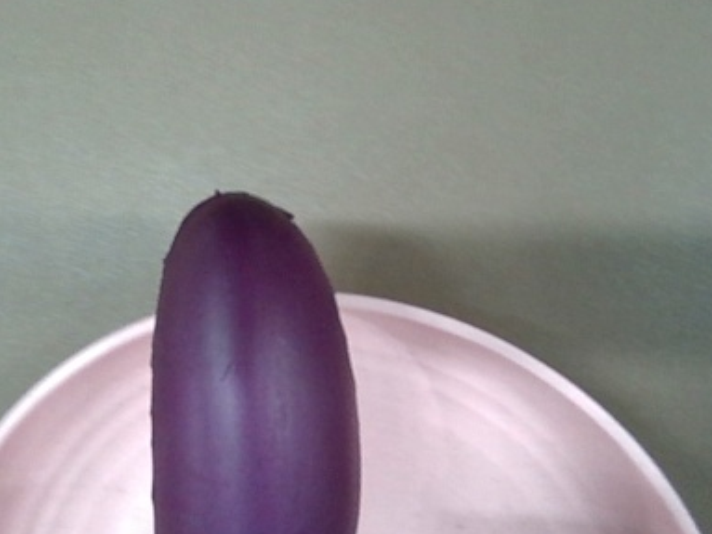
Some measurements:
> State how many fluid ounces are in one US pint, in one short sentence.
There are 16 US fluid ounces in one US pint.
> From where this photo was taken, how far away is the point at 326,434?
11 centimeters
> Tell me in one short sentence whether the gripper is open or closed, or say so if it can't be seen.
The gripper can't be seen in this photo, so I can't tell whether it is open or closed.
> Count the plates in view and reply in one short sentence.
There is one plate in view.
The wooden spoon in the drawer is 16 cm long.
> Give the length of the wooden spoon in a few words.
16 cm
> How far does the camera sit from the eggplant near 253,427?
11 centimeters
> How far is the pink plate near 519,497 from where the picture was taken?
18 centimeters
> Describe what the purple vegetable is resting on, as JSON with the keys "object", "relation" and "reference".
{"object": "eggplant", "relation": "on", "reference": "pink plate"}
